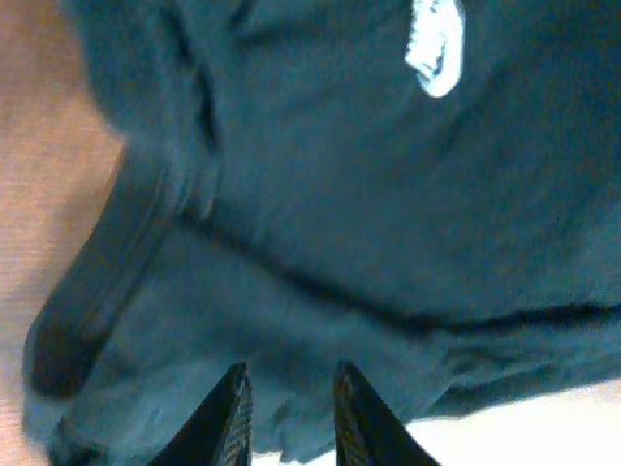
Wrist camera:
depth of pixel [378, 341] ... 19.7cm
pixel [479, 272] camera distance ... 21.5cm
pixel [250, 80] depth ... 14.2cm
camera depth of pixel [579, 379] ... 27.0cm
